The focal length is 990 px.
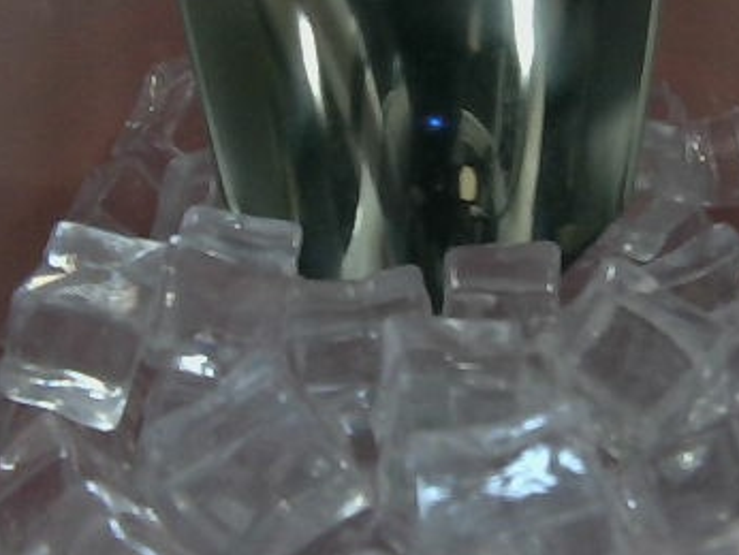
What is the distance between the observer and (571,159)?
0.556 feet

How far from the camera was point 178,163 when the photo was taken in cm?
20.1

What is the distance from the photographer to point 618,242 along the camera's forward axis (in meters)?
0.170

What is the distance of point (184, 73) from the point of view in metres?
0.214

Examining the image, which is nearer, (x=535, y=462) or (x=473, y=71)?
(x=535, y=462)

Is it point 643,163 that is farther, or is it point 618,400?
point 643,163

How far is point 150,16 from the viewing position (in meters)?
0.211

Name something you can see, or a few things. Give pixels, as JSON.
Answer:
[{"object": "ice", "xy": [466, 511]}]

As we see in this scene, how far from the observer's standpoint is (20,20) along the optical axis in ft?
0.624

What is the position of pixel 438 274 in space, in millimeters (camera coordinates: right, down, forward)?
(12, -1, 170)

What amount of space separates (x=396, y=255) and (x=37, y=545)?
2.95 inches

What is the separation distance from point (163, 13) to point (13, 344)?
94mm

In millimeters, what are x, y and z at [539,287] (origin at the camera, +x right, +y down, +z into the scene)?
(25, 1, 144)

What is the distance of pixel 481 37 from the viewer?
0.509 feet

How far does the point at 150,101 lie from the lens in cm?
21.2

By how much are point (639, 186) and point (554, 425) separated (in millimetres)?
75

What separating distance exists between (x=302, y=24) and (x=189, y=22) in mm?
25

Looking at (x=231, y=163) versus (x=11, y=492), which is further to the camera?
(x=231, y=163)
